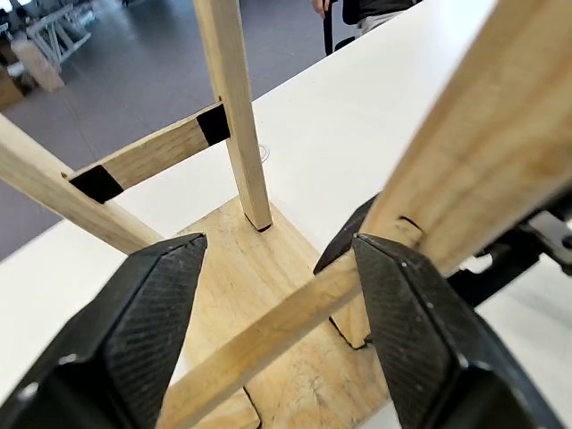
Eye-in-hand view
measured distance point (230, 89) to point (264, 241) (cm) = 13.5
sensor-to-point (264, 241) distance (cm) = 26.1
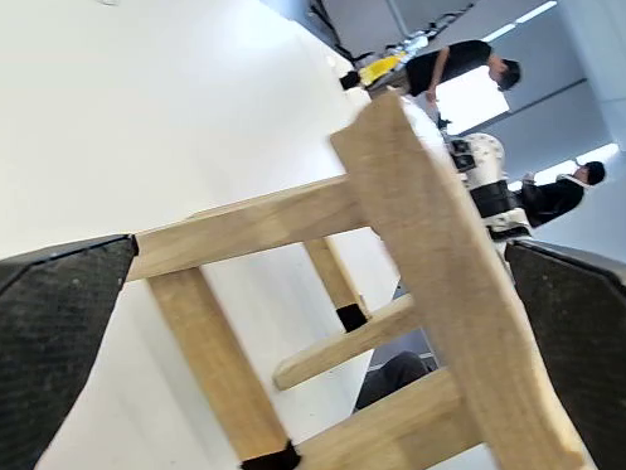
measured distance point (28, 315) to point (557, 325) (cm) = 9.6
sensor-to-point (617, 459) distance (cm) = 5.9
